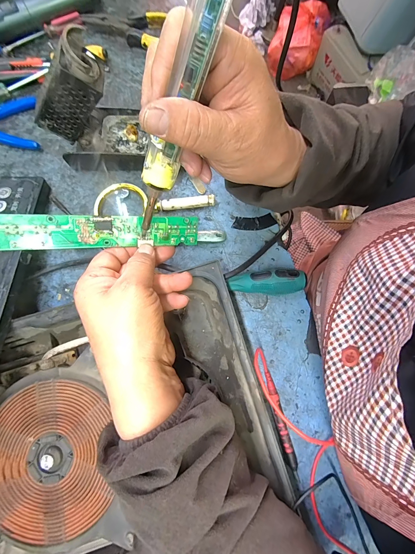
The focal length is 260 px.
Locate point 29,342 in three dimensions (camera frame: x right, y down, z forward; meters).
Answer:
(-0.202, 0.075, 0.299)

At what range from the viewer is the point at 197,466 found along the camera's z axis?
17.4 centimetres

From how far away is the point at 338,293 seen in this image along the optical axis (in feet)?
0.807

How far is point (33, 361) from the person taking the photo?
30.1 centimetres

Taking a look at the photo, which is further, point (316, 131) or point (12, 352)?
point (12, 352)

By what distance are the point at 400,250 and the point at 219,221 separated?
0.199 metres

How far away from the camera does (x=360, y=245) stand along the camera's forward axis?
0.250m

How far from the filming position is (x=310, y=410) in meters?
0.295

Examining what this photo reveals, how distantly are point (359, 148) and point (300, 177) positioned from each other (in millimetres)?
90

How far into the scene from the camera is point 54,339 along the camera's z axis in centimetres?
30.0

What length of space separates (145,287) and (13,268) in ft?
0.545

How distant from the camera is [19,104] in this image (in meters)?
0.370

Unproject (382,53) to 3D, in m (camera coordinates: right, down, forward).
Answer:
(0.711, -0.908, 1.072)

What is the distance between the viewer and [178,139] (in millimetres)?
163

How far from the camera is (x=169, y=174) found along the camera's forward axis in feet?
0.663

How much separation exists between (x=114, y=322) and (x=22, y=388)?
0.144 meters

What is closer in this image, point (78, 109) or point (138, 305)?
point (138, 305)

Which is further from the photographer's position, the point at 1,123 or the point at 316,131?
the point at 1,123

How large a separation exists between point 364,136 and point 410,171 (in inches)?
2.32

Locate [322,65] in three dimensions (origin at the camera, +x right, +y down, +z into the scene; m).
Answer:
(0.545, -1.003, 1.252)

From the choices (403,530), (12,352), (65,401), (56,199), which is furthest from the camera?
(56,199)

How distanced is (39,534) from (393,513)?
0.294 meters

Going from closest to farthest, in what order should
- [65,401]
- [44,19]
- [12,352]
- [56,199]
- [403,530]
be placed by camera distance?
[403,530]
[65,401]
[12,352]
[56,199]
[44,19]
